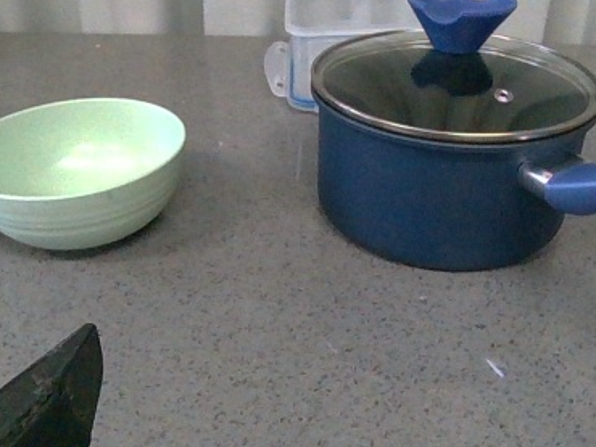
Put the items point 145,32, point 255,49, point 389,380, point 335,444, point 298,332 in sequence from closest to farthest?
point 335,444, point 389,380, point 298,332, point 255,49, point 145,32

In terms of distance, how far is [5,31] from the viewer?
0.774m

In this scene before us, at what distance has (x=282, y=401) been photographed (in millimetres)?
290

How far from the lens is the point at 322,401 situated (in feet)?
0.950

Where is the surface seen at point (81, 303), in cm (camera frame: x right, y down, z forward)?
(-11.7, 4.3, 34.8)

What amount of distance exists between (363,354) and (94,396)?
22.8 centimetres

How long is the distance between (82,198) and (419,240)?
7.24 inches

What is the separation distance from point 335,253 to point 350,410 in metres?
0.118

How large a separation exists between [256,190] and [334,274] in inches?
4.23

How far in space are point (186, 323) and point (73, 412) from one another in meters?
0.247

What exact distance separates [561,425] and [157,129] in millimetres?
301

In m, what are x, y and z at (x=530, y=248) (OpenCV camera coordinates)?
(0.134, 0.014, 0.370)

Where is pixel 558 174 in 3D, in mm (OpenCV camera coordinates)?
(130, -25, 318)

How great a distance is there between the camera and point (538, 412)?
28.3cm

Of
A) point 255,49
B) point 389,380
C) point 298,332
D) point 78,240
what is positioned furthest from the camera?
point 255,49

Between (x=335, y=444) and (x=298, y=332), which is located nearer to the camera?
(x=335, y=444)

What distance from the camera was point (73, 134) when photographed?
444 mm

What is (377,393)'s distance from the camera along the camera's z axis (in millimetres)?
294

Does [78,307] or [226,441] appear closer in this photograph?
[226,441]

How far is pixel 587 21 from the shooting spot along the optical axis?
2.466 feet

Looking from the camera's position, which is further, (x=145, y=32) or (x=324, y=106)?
(x=145, y=32)

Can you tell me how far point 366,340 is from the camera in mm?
323

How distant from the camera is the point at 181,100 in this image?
0.592 m
